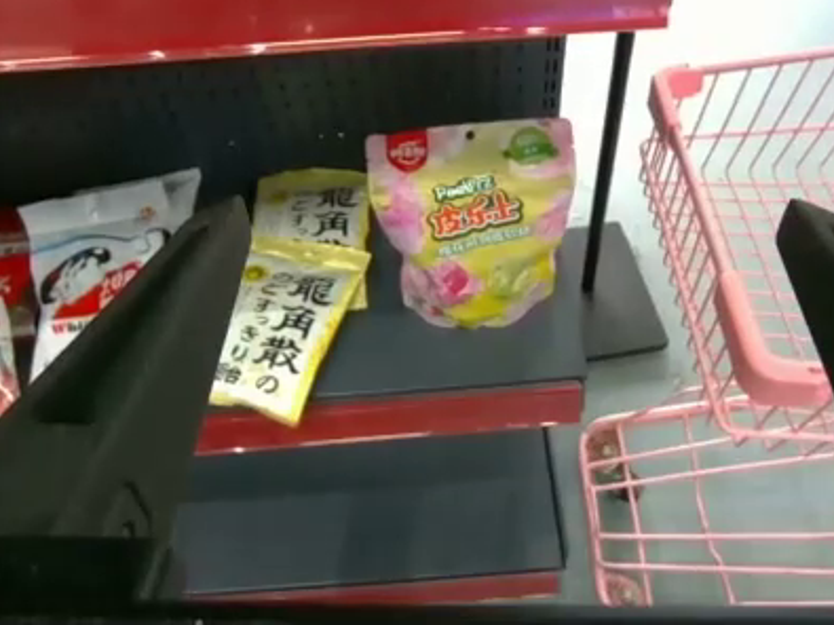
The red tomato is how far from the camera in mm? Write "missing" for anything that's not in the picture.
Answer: missing
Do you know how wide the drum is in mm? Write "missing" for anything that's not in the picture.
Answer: missing
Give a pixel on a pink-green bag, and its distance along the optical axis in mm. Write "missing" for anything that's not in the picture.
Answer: <471, 226>, 593 millimetres
